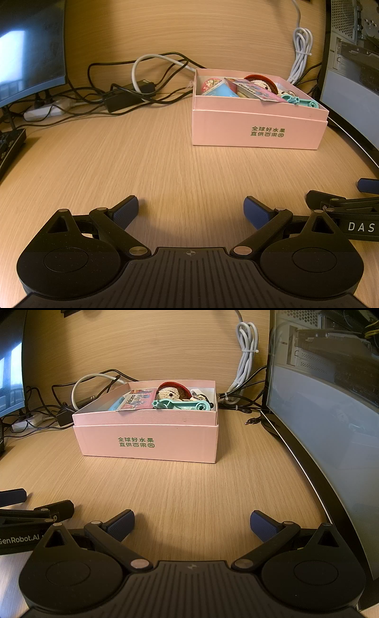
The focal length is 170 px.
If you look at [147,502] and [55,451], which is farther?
[55,451]

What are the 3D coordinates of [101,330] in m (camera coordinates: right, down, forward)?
(-0.206, -0.327, 0.279)

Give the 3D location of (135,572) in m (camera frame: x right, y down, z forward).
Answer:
(-0.019, 0.034, 0.053)

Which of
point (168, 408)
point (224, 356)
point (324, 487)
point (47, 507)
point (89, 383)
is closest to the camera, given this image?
point (47, 507)

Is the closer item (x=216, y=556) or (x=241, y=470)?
(x=216, y=556)

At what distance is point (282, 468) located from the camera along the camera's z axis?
0.685ft

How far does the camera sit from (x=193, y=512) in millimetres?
159

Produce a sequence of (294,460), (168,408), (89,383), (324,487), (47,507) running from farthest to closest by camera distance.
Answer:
(89,383)
(294,460)
(168,408)
(324,487)
(47,507)

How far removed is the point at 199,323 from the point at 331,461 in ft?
1.143

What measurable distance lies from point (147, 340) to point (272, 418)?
0.988 ft

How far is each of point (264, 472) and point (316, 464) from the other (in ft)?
0.213

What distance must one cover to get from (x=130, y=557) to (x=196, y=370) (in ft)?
1.245

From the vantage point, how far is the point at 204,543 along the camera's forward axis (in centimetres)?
13.3

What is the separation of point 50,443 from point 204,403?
0.307 meters

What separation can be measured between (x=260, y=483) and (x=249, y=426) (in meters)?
0.155

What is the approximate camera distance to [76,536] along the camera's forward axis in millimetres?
75

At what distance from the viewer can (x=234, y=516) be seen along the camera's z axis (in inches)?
6.07

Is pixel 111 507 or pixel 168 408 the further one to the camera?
pixel 168 408

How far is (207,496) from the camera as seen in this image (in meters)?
0.174

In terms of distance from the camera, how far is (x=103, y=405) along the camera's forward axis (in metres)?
0.256

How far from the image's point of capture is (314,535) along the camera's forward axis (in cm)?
6.6

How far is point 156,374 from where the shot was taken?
0.350 m

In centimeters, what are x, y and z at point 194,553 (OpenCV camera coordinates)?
(0.3, 6.0, 12.6)
